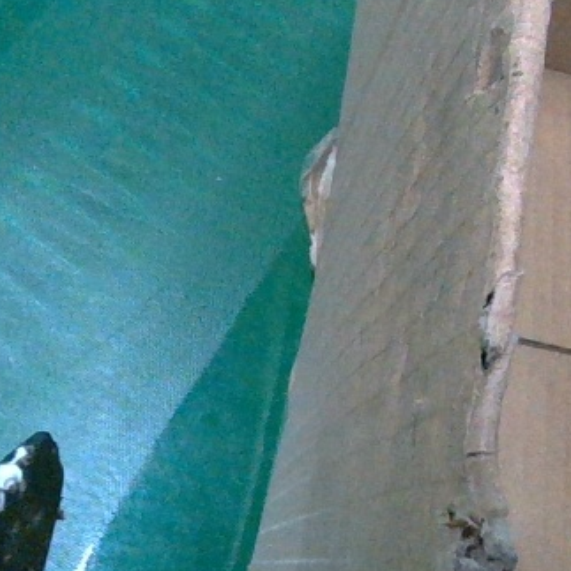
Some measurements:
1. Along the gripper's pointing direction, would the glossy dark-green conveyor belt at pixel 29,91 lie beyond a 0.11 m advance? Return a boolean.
True
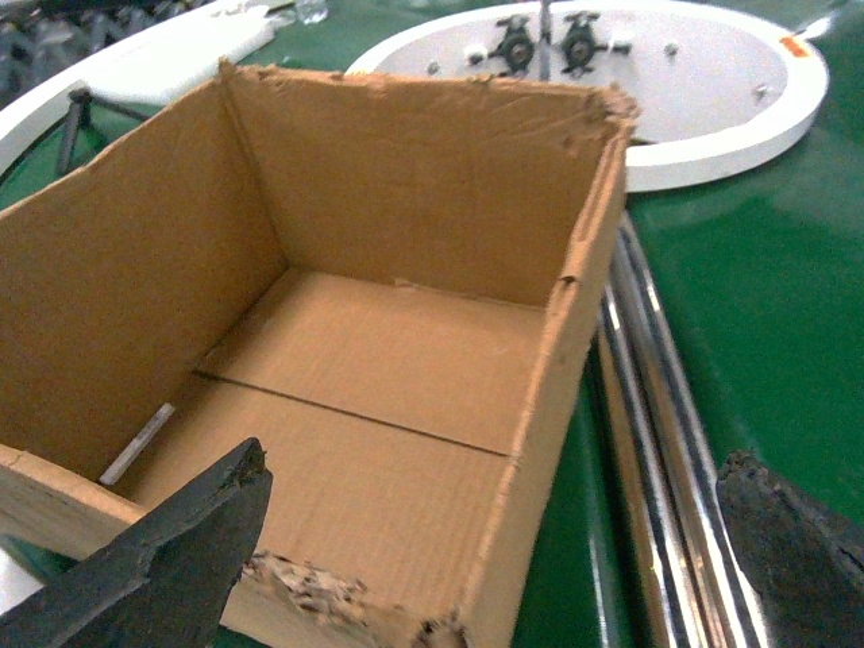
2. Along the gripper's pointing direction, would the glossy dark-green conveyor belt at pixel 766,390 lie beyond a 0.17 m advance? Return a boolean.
True
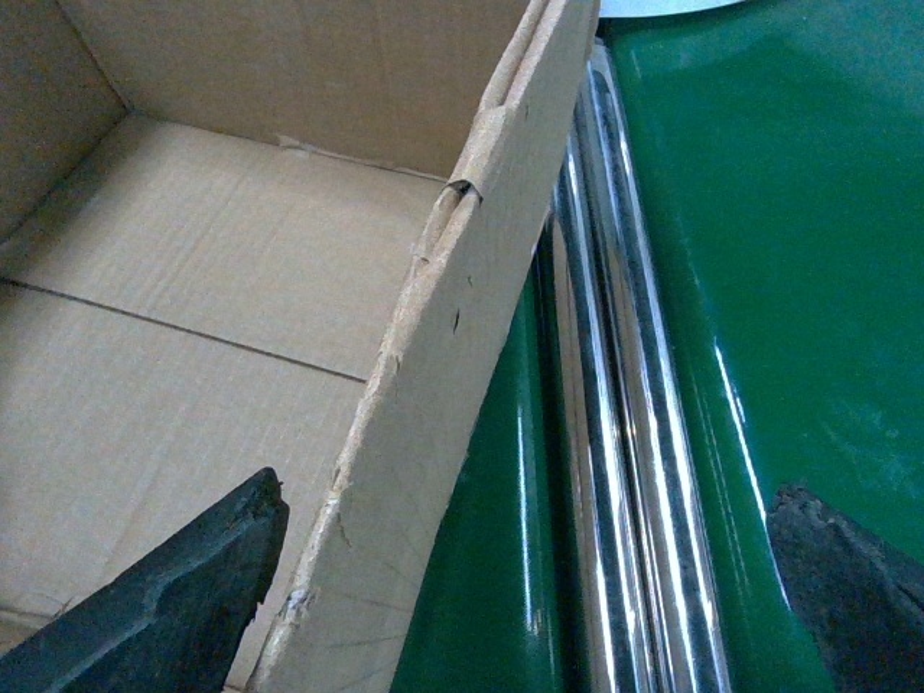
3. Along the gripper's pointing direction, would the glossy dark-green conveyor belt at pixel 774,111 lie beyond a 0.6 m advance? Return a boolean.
False
